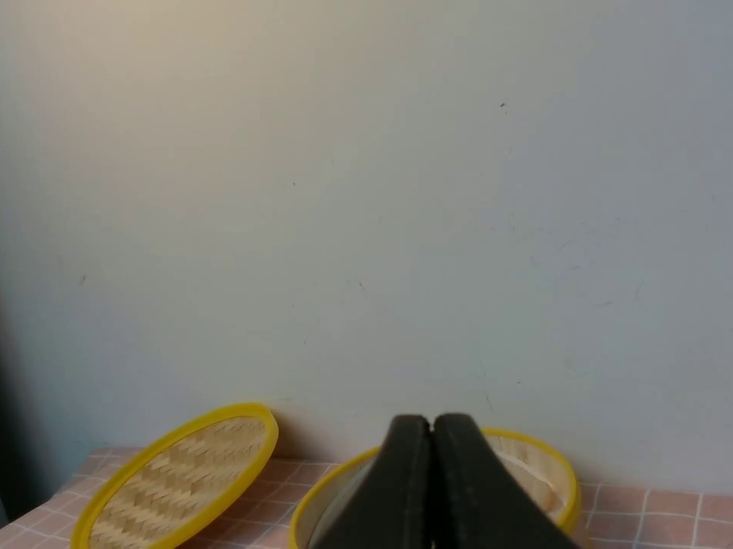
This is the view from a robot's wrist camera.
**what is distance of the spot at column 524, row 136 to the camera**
around 63.4 cm

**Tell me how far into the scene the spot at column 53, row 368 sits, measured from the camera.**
around 114.8 cm

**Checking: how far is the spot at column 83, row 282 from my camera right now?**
around 103.5 cm

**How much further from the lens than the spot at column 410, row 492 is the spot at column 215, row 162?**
around 74.8 cm

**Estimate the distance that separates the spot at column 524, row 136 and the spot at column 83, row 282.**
around 69.8 cm

